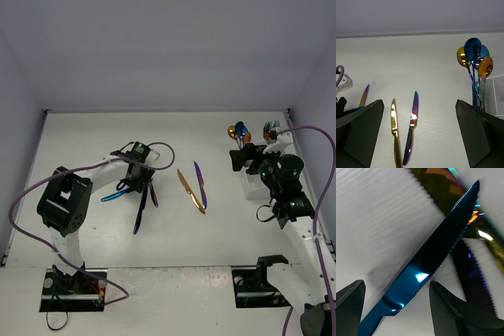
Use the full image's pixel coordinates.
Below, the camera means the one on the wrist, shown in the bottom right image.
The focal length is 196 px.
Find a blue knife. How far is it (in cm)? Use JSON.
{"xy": [438, 247], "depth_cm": 12.9}
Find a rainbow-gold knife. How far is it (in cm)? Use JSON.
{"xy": [496, 254], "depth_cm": 12.7}
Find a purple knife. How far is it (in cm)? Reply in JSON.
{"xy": [473, 279], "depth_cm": 13.9}
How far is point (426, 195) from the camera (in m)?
0.12
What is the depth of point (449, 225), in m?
0.12
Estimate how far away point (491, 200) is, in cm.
11.2
